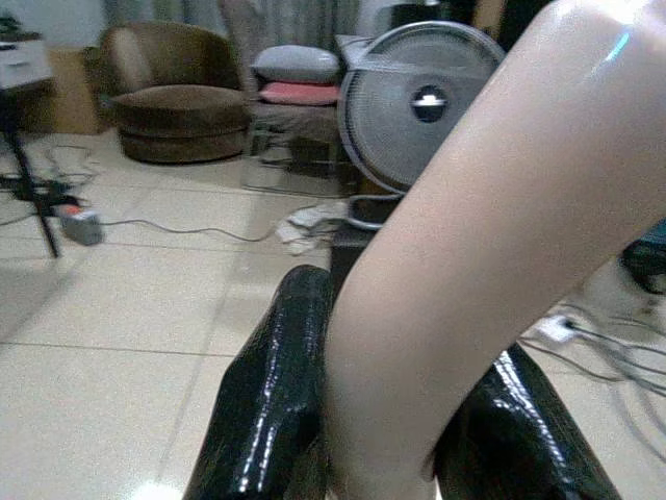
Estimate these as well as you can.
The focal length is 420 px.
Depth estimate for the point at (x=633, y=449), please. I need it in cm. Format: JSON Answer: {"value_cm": 89}
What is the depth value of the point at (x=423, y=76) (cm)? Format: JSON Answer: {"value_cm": 99}
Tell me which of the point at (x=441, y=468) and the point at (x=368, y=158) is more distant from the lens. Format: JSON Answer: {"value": "point at (x=368, y=158)"}
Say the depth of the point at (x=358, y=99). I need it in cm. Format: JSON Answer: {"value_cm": 101}
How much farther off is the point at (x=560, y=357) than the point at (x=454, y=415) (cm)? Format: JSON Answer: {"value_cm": 105}
